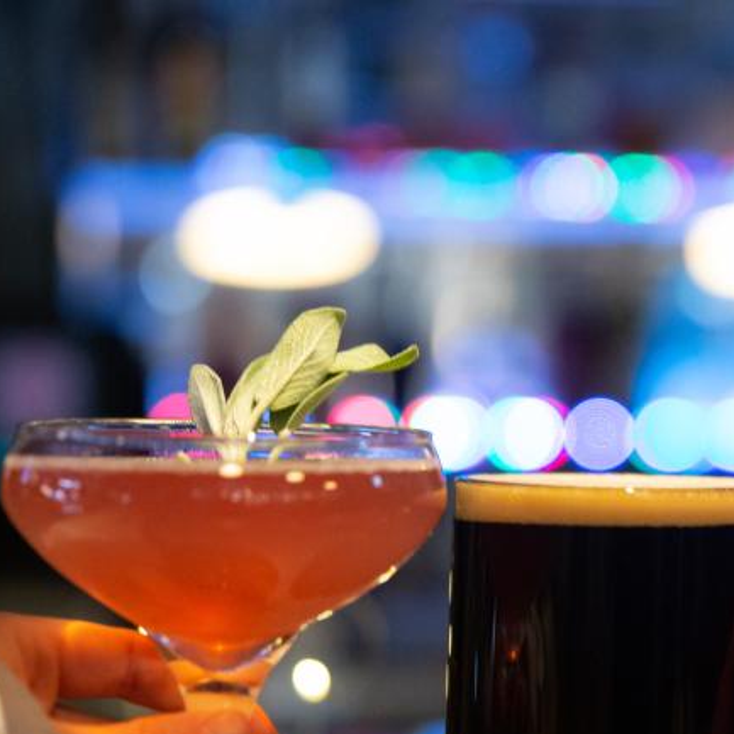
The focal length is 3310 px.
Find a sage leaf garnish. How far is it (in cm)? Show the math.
Location: (287, 378)
Endpoints: (192, 417), (414, 346)
Apparent span = sqrt((414 - 192)**2 + (417 - 346)**2) = 233 px
Real span ~ 5.4 cm
Depth = focal length * real span / apparent span = 3310 * 5.4 / 233 = 76.7 cm
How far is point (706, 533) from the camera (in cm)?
76.6
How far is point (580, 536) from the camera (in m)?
0.761
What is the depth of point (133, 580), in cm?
77.6
